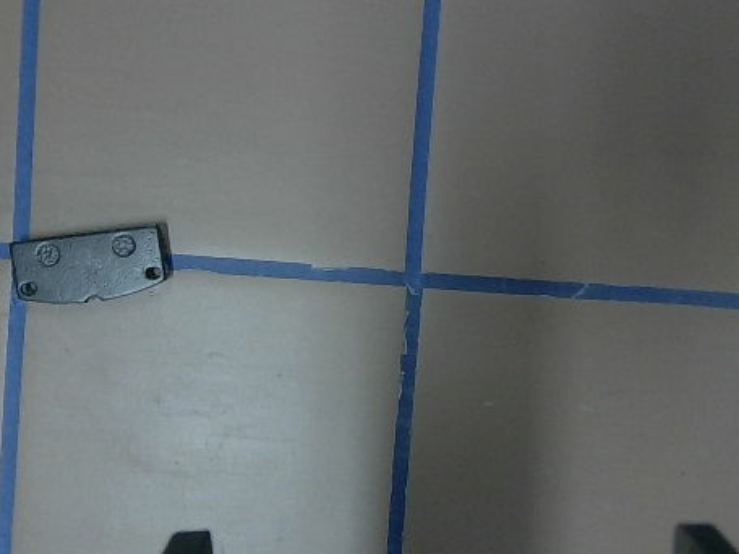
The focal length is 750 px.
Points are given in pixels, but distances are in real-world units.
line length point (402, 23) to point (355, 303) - 173 mm.
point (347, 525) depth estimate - 471 mm.
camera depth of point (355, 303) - 464 mm.
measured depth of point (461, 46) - 457 mm.
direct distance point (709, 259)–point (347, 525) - 280 mm.
